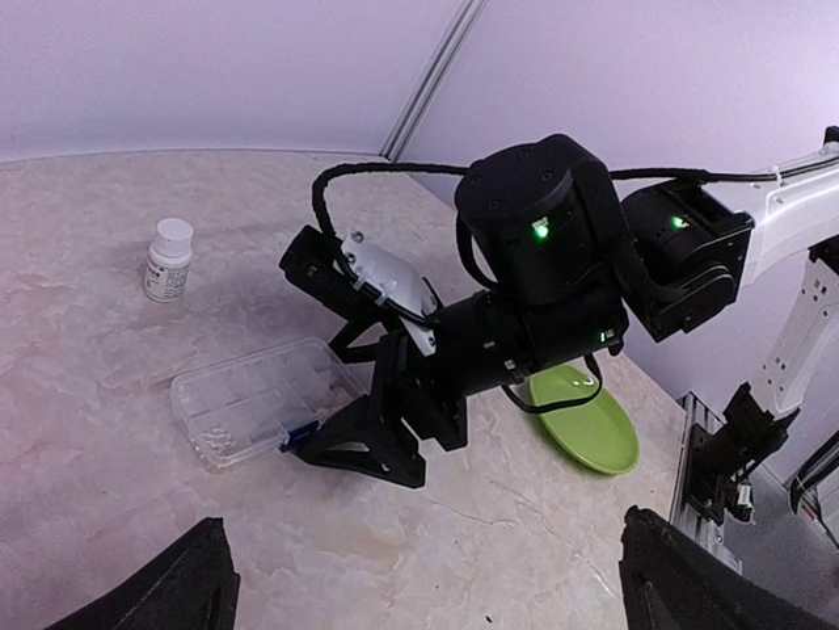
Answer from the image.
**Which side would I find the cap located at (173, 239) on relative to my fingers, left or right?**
The side of the gripper that the cap located at (173, 239) is on is the left.

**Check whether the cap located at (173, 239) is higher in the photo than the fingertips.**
Yes.

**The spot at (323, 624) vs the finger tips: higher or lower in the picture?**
In the picture, the spot at (323, 624) appears lower than the finger tips.

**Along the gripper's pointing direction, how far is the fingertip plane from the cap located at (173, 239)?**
Along where the gripper points, the separation between its tips and the cap located at (173, 239) is 0.22 m.

